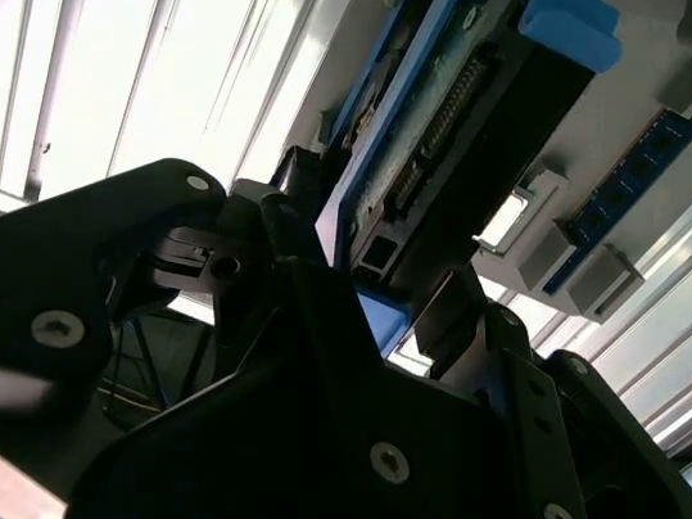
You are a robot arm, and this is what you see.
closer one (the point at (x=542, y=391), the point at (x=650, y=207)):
The point at (x=542, y=391).
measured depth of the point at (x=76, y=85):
251 millimetres.
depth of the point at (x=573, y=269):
265 millimetres.
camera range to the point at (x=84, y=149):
270 millimetres.
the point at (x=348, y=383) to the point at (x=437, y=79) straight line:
72 millimetres.
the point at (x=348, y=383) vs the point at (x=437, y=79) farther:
The point at (x=437, y=79).
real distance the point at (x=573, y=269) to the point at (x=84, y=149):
267 millimetres.
